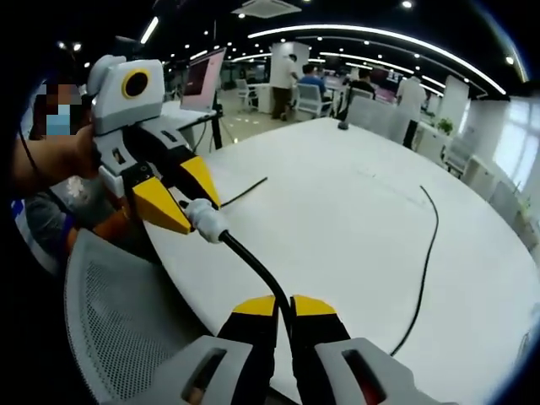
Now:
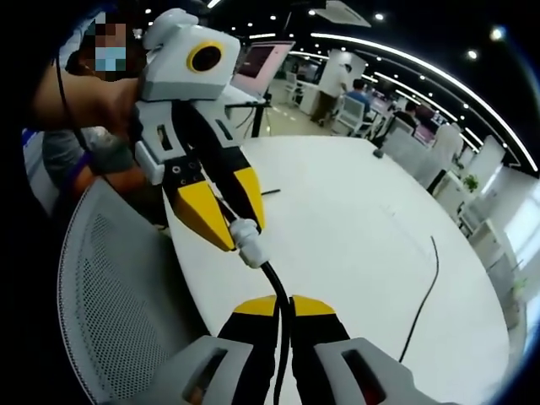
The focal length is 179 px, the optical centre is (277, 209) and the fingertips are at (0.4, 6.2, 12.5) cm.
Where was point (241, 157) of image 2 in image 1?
[187, 152]
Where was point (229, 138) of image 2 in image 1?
[173, 141]
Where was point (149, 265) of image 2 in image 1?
[149, 295]
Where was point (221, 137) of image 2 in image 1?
[166, 141]
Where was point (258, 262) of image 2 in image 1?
[215, 233]
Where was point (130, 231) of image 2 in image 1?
[123, 269]
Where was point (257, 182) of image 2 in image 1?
[207, 169]
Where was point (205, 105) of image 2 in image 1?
[150, 123]
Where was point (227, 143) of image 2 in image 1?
[172, 144]
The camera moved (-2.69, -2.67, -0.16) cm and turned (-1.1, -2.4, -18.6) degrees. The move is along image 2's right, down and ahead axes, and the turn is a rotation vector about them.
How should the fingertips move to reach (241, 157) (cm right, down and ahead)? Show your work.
In image 1: (187, 152)
Lens distortion: too large to triangulate
Estimated depth ≈ 13.6 cm
Right of the camera ≈ -2.9 cm
Down from the camera ≈ -4.2 cm
Offset = (right, down, depth) − fingertips = (-2.9, -4.2, 13.6) − (0.4, 6.2, 12.5) = (-3.3, -10.4, 1.1) cm
Would the fingertips close on that exact spot? no
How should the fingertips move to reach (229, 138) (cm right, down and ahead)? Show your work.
In image 1: (173, 141)
Lens distortion: too large to triangulate
Estimated depth ≈ 13.6 cm
Right of the camera ≈ -4.0 cm
Down from the camera ≈ -5.9 cm
Offset = (right, down, depth) − fingertips = (-4.0, -5.9, 13.6) − (0.4, 6.2, 12.5) = (-4.4, -12.1, 1.1) cm
Would the fingertips close on that exact spot? no
